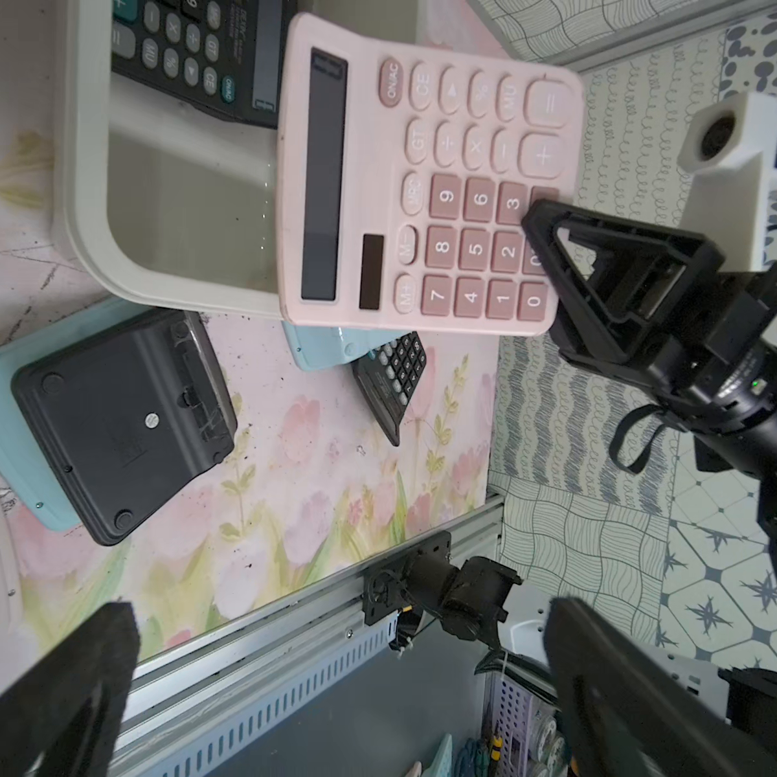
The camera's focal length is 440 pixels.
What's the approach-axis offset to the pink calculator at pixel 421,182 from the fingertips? 158 millimetres
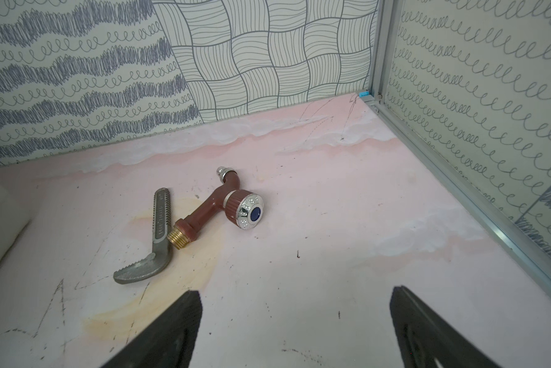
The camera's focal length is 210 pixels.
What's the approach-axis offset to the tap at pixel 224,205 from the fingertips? 132 millimetres
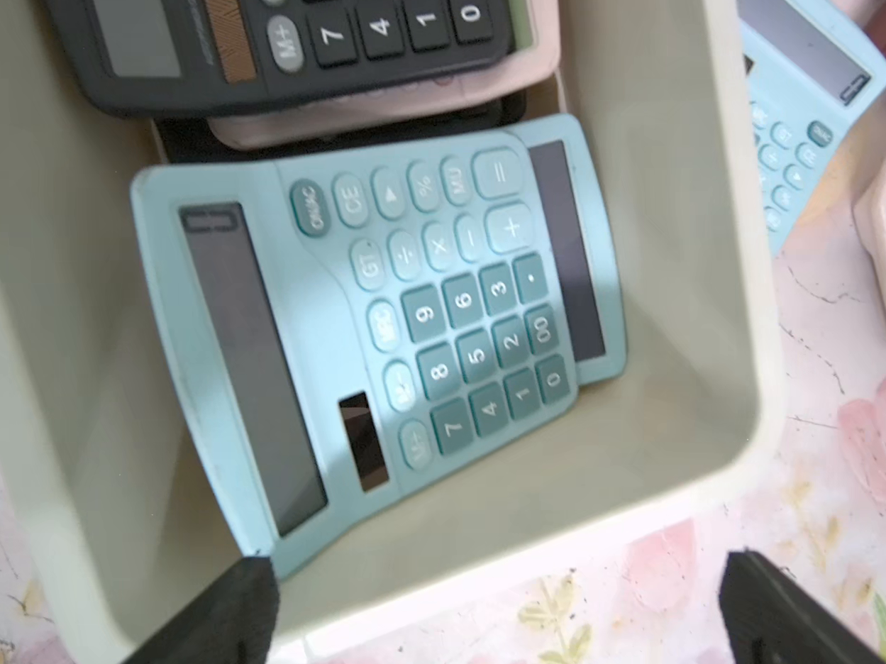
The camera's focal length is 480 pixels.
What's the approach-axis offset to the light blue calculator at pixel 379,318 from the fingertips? 89 millimetres
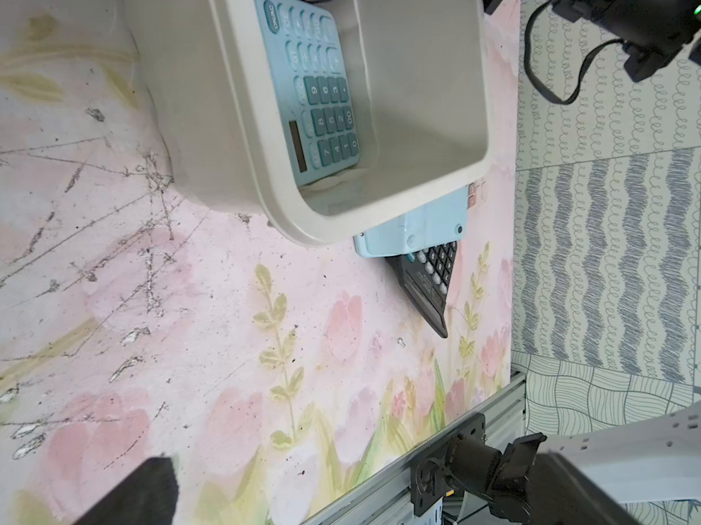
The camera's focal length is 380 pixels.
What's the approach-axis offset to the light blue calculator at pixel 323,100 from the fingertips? 253 millimetres
